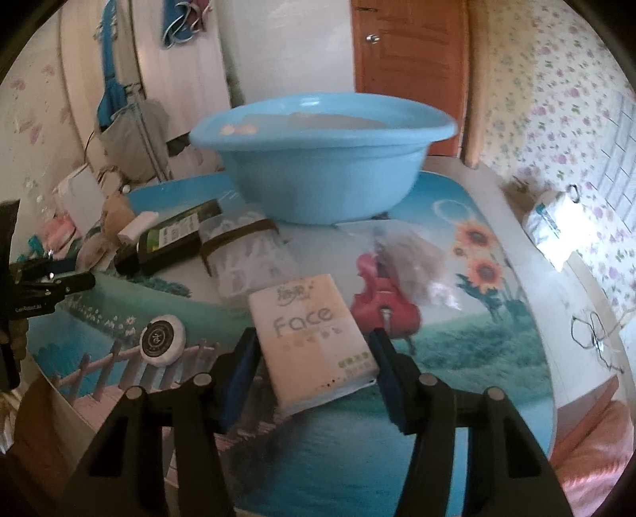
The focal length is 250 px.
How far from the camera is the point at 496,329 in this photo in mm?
128

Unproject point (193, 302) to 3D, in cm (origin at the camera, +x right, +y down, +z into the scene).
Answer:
(-9.0, 2.5, 16.5)

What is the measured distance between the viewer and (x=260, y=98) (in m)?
1.21

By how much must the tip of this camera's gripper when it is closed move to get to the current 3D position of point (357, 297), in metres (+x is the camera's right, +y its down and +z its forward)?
(0.027, -0.018, 0.031)

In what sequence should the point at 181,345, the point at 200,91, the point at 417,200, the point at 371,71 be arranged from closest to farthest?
the point at 181,345, the point at 417,200, the point at 200,91, the point at 371,71

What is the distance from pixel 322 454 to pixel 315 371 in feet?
0.16

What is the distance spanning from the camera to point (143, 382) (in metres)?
0.12

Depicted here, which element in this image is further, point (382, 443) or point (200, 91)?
point (200, 91)

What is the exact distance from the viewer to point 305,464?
9.0 centimetres

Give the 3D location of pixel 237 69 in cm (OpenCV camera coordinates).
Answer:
(-45.3, -117.2, 103.0)

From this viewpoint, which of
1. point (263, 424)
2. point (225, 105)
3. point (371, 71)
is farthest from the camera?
point (371, 71)

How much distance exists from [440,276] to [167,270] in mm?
214

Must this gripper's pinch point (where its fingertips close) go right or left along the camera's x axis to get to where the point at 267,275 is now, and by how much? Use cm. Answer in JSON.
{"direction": "left", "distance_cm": 3.0}

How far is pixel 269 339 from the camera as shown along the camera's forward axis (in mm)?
104

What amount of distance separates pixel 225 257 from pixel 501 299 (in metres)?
0.20

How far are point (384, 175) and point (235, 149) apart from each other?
4.10 inches

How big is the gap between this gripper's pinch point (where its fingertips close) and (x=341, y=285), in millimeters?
49

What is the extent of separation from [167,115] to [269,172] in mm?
889

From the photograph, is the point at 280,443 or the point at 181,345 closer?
the point at 280,443

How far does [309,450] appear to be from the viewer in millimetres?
95

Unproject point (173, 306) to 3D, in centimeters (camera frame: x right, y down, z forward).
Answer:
(-10.9, 2.9, 16.4)

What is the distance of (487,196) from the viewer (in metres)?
1.20

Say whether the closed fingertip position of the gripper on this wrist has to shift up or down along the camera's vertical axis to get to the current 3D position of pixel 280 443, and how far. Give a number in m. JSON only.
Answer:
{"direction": "down", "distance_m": 0.051}

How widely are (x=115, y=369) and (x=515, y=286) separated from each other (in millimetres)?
317

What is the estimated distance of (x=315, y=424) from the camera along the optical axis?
10.5 centimetres

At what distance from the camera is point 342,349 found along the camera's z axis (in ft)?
0.33

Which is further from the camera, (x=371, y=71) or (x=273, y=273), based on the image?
(x=371, y=71)
